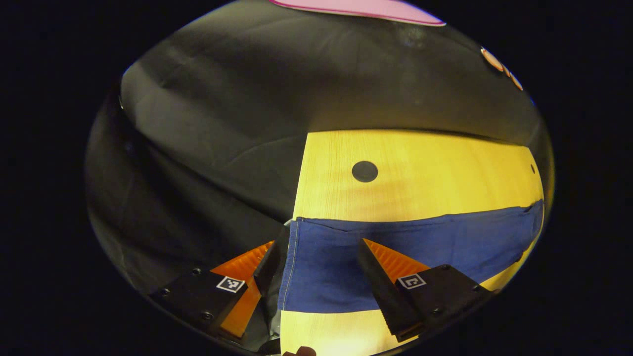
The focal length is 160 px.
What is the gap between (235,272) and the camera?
0.079 metres

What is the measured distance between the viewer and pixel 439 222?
0.652 feet

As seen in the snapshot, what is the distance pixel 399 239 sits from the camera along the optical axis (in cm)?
20.4

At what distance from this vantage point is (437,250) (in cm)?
17.9
